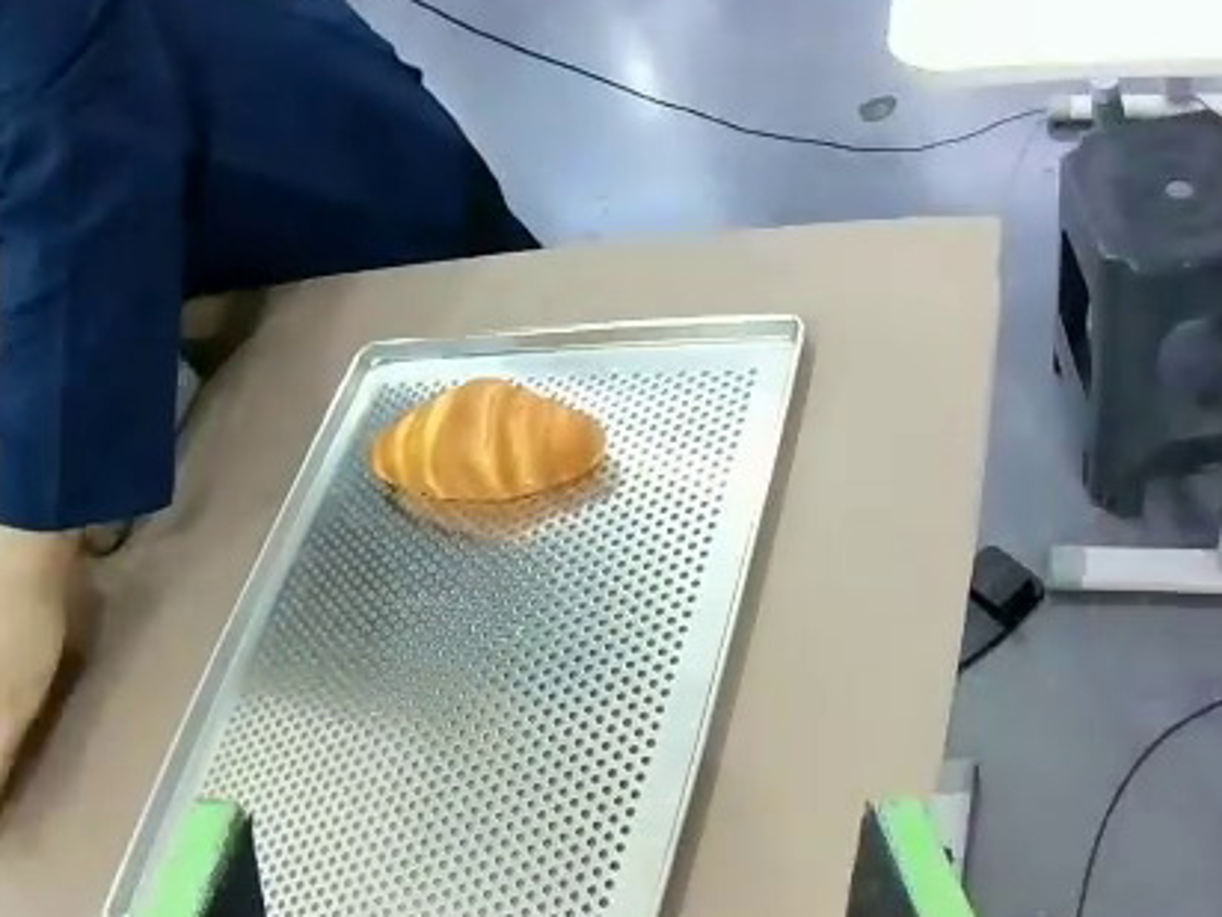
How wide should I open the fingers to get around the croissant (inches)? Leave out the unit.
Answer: 2.8
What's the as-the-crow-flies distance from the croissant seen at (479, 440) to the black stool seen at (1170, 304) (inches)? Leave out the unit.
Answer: 35.6
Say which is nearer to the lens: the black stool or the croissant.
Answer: croissant
